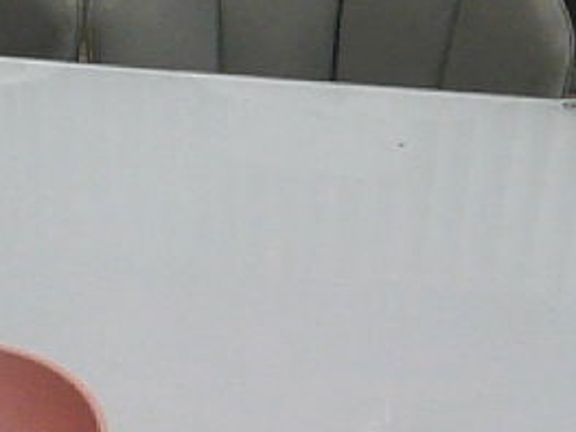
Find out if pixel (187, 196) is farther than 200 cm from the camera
nope
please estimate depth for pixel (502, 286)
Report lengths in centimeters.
57.2
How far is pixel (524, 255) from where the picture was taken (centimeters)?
60.6
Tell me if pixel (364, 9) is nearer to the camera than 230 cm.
yep
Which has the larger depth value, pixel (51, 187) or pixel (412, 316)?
pixel (51, 187)
